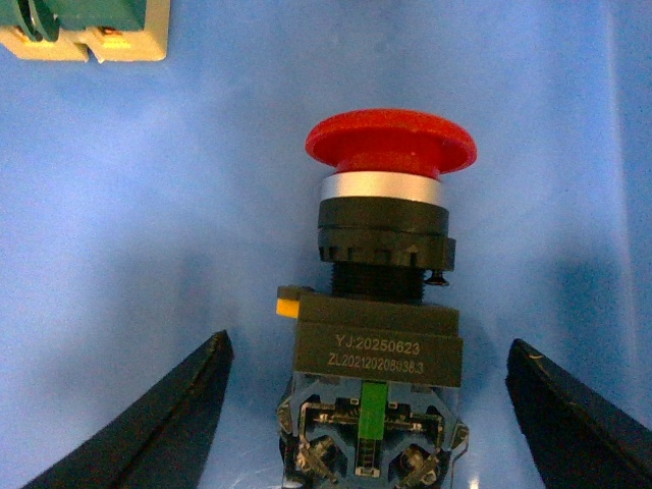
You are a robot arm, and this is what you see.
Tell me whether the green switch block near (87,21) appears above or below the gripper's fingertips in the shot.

above

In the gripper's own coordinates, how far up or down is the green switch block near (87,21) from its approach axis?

up: 69 mm

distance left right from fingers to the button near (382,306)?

right: 2 mm

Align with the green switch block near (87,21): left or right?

left

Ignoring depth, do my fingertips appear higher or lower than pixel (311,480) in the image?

higher

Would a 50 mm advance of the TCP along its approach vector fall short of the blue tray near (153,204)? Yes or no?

no

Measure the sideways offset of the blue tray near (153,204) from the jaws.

left: 57 mm

